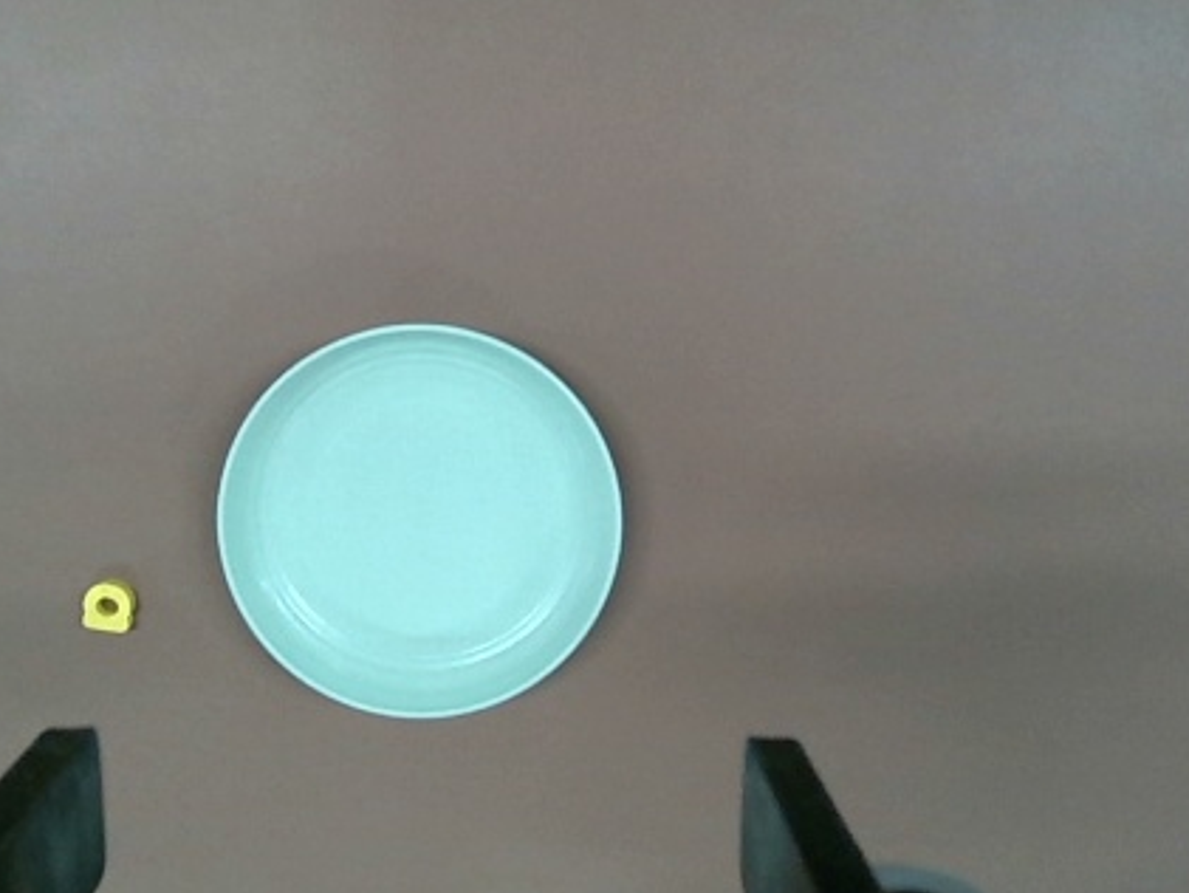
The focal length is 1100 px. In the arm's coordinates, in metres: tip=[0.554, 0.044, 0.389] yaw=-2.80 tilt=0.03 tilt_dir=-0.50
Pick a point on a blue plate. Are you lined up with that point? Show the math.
Blue plate: at (419, 521)
Where the gripper would land: (491, 411)
Gap right in the image ~ -0.038 m
Gap up in the image ~ -0.056 m
Image right, in the arm's axes = (cos(yaw), sin(yaw)) = (cos(-2.80), sin(-2.80)) = (-0.942, -0.335)
Image up, in the arm's axes = (-sin(yaw), cos(yaw)) = (0.335, -0.942)
Move = gap right * image right + gap up * image up = -0.038 * (-0.942, -0.335) + (-0.056) * (0.335, -0.942) = (0.017, 0.065) m
New position = tip + move = (0.554, 0.044) + (0.017, 0.065) = (0.571, 0.109) m
Distance to move = sqrt(0.017**2 + 0.065**2) = 0.067 m
Lined up (within 0.02 m)? 0.067 >= 0.02, so no
